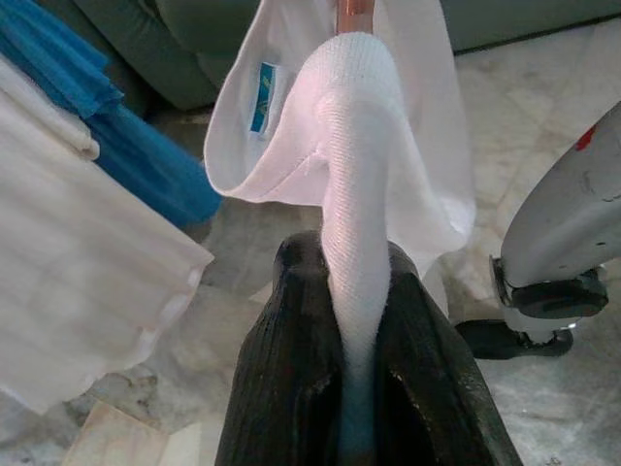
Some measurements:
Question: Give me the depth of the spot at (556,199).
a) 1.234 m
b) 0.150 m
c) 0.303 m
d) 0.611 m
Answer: c

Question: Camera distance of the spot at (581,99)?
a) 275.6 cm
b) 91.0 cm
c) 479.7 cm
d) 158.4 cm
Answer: b

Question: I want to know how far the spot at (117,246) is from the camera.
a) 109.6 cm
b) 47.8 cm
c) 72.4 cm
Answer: c

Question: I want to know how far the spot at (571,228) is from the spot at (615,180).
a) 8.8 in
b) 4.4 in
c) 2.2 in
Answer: c

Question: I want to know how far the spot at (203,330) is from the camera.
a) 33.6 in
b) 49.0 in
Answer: a

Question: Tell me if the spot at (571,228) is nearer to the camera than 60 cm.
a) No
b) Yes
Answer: b

